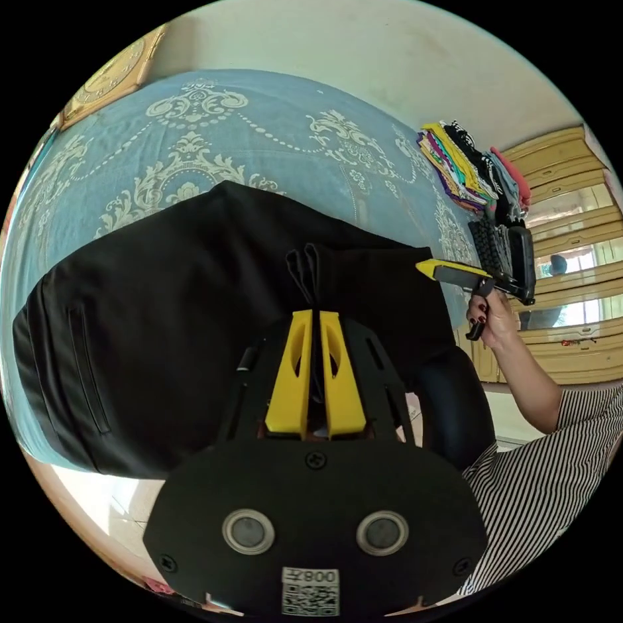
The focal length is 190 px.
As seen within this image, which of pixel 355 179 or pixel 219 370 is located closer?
pixel 219 370

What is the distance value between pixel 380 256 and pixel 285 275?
0.664 ft

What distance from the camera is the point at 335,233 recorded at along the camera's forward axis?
1.100 feet

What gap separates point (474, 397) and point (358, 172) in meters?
0.750

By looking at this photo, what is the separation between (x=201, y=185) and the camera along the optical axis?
27.1 cm

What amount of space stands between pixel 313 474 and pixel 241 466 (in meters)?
0.023

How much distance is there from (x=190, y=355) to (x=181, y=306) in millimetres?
67

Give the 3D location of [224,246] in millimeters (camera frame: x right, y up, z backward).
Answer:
(-132, 100, -256)

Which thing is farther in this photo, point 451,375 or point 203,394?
point 451,375

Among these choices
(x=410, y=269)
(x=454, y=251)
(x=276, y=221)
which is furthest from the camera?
(x=454, y=251)

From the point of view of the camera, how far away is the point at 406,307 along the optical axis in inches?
15.15

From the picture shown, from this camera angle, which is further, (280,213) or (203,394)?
(280,213)

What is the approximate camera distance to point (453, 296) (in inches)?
22.39

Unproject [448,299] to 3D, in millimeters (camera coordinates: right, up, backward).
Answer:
(473, 48, -542)

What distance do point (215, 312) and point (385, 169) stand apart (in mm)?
708

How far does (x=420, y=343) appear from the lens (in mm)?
398

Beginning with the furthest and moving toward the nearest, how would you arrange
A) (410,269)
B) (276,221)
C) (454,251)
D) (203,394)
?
(454,251) > (410,269) > (276,221) > (203,394)

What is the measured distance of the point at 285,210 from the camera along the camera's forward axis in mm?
295

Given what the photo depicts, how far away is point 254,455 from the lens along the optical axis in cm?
4.7

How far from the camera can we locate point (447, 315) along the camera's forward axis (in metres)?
0.442

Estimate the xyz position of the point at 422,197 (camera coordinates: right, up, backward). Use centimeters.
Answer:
(45.2, 47.5, -60.6)

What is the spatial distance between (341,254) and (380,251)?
10.2 cm

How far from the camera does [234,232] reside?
10.44 inches
